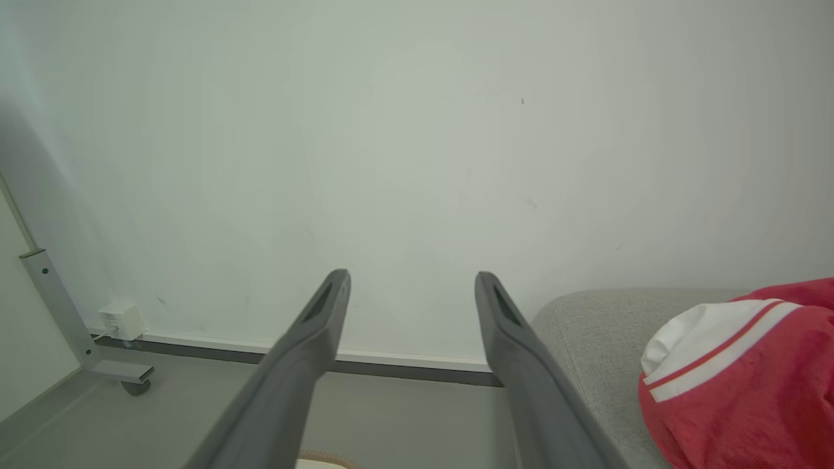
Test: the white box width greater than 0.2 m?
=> No.
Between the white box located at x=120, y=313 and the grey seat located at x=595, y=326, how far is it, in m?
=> 1.087
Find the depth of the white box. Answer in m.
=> 0.810
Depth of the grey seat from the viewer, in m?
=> 0.382
